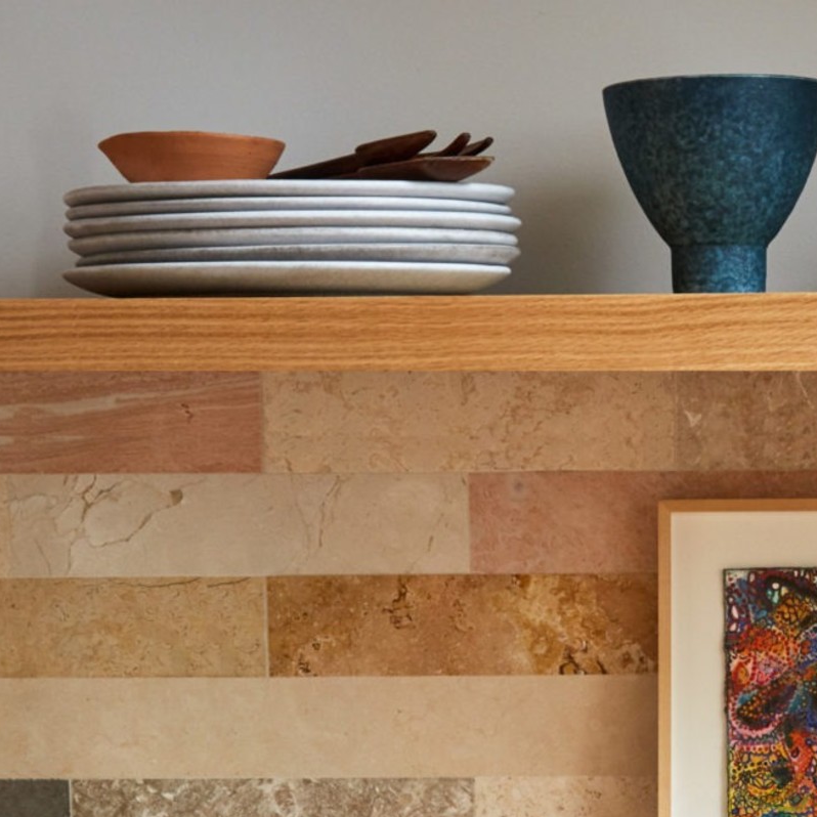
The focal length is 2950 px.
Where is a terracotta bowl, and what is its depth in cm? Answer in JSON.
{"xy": [190, 155], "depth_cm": 170.9}
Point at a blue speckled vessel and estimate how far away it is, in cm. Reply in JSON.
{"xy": [718, 167], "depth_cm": 175.0}
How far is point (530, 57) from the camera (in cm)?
191.0
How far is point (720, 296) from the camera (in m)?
1.722
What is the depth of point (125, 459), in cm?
195.2
